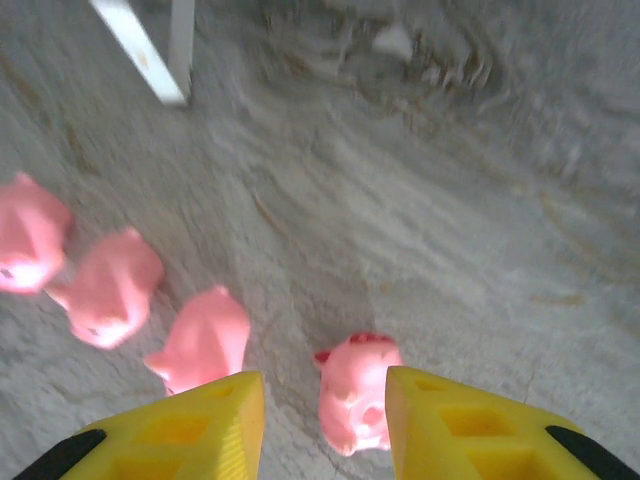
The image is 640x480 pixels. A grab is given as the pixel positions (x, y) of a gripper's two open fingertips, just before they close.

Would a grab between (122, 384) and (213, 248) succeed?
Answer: No

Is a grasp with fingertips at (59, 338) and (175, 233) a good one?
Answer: Yes

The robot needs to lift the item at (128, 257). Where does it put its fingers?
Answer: [[60, 329], [183, 252]]

